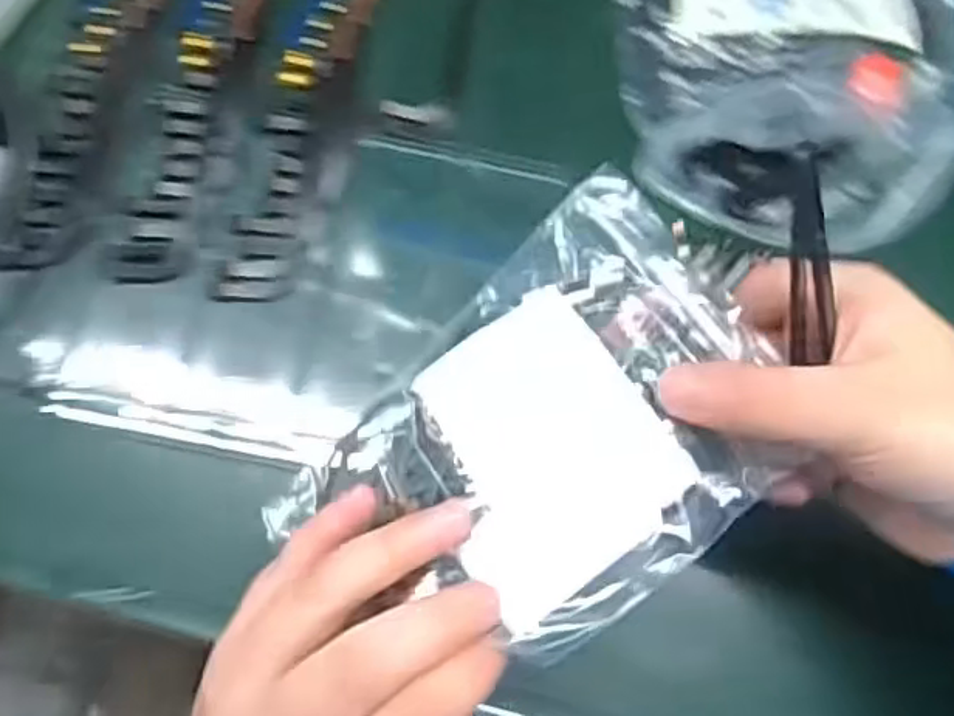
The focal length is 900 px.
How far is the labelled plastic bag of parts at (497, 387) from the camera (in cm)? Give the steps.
Edge pixels: (626, 177), (274, 542)
Real size ≈ 14.1 cm
Size in pixels = √((626 − 274)² + (542 − 177)²) = 507 px
Distance from the camera = focal length × real size / size in pixels = 900 × 14.1 / 507 = 25.0 cm
